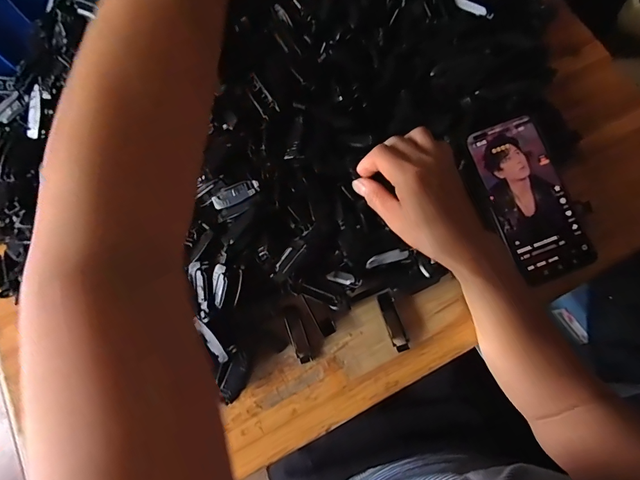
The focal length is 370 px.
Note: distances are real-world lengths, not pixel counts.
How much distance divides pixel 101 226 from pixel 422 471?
399 millimetres

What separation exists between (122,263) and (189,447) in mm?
84

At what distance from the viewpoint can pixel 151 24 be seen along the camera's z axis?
0.170m

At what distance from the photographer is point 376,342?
36.0cm

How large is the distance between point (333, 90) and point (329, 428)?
12.79 inches

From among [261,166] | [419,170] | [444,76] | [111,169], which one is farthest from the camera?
[444,76]

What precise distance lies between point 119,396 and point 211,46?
175 millimetres

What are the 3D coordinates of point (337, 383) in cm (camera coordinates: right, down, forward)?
(1.6, 13.5, 35.0)

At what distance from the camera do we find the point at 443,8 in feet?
1.295

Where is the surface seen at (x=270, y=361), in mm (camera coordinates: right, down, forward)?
(-48, 117, 356)

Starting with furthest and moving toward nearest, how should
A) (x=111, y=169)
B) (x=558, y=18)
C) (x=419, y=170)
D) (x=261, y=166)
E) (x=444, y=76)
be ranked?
(x=558, y=18) > (x=444, y=76) > (x=261, y=166) > (x=419, y=170) > (x=111, y=169)

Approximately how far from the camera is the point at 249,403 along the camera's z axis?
34.7 cm

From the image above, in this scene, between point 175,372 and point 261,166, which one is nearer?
point 175,372

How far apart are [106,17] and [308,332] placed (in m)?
0.285

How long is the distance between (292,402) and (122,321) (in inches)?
9.10

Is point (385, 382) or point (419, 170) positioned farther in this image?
point (385, 382)

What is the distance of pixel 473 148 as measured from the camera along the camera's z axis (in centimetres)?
37.4

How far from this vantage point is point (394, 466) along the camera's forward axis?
1.391 feet

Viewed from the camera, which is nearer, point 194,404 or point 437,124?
point 194,404

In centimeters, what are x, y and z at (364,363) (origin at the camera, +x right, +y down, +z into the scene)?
(4.2, 11.8, 35.6)

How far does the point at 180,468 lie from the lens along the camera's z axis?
14.8cm

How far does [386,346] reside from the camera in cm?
35.8

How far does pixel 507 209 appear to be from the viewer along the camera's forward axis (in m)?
0.368
